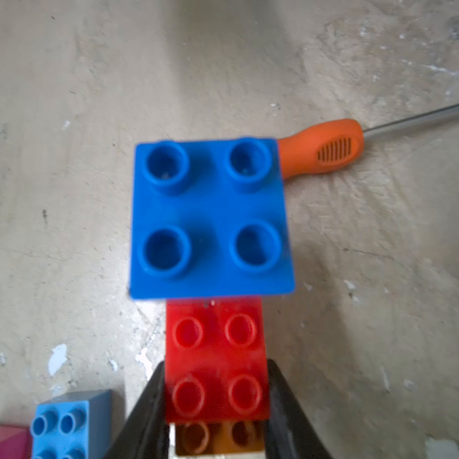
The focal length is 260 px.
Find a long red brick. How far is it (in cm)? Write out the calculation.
Position in the image: (215, 357)
Endpoints: (165, 362), (265, 358)
Apparent size = sqrt((265 - 165)**2 + (362 - 358)**2) = 100 px
True size ~ 3.0 cm
Distance from the camera = focal length * true size / apparent size = 260 * 3.0 / 100 = 7.8 cm
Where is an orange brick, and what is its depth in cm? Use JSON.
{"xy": [218, 438], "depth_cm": 7.6}
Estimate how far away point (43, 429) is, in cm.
13.0
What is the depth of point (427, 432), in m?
0.111
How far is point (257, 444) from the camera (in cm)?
7.7
